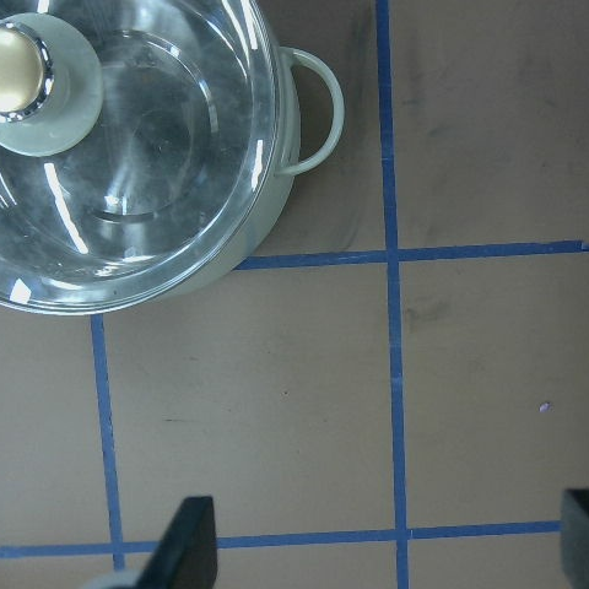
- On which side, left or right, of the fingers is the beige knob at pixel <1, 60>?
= left
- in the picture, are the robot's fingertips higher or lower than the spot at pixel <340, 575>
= higher
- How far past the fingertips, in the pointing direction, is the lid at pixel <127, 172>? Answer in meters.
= 0.231
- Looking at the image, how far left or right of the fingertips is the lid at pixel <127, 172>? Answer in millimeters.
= left: 156
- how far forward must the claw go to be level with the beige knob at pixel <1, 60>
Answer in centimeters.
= 10.7
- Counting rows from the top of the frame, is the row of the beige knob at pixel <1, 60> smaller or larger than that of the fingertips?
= smaller
